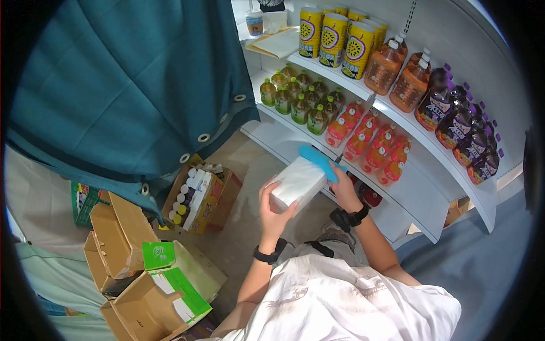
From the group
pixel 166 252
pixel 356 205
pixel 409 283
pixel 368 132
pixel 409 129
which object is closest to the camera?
pixel 409 283

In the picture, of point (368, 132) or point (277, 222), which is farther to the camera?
point (368, 132)

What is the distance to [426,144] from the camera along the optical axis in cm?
41.2

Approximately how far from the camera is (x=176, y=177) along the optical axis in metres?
1.023

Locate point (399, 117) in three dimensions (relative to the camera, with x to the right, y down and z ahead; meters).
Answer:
(0.435, -0.176, 0.452)

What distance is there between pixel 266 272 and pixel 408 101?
2.147ft

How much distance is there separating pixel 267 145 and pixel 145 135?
1082 millimetres

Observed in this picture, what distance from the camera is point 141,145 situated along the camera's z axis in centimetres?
64.9

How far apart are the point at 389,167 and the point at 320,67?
58.0cm

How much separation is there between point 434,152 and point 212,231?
1.558 meters

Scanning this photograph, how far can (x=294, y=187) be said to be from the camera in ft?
1.270

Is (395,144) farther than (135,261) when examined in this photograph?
Yes

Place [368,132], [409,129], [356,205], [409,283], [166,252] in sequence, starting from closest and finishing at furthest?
1. [409,283]
2. [356,205]
3. [409,129]
4. [166,252]
5. [368,132]

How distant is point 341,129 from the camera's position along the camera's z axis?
31.83 inches

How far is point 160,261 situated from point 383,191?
111.3 centimetres

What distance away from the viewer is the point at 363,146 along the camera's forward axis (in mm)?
777

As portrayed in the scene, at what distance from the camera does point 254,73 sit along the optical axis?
4.306ft

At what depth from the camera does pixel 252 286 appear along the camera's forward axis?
371mm

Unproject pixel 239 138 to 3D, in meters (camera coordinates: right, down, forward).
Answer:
(-0.294, -0.306, 1.639)

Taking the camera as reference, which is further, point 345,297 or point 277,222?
point 277,222

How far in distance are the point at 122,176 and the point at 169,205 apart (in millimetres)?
429

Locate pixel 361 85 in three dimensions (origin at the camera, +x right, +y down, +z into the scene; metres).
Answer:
(0.322, -0.301, 0.506)

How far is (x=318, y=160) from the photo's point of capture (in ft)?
1.380
